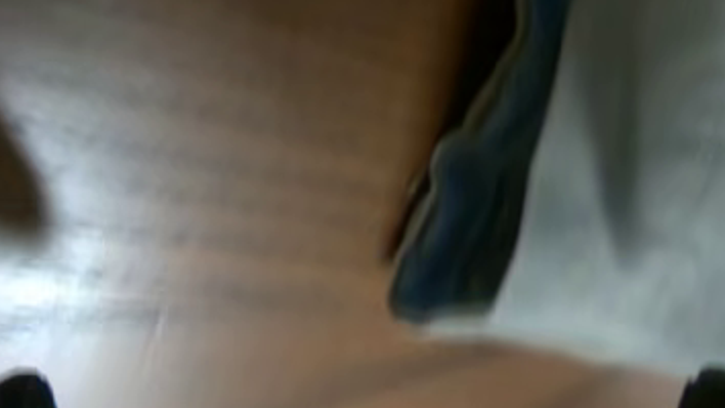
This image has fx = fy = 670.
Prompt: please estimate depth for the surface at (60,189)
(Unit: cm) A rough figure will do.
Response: Estimated at 11 centimeters.

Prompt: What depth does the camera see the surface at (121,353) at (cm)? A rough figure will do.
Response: The camera is 13 centimeters from the surface at (121,353).

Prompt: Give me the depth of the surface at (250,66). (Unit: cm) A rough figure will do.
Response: Somewhere near 11 centimeters.

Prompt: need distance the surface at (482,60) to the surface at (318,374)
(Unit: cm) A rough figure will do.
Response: Somewhere around 8 centimeters.

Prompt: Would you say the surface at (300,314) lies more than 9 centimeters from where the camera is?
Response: Yes

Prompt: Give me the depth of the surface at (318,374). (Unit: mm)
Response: Close to 154 millimeters.

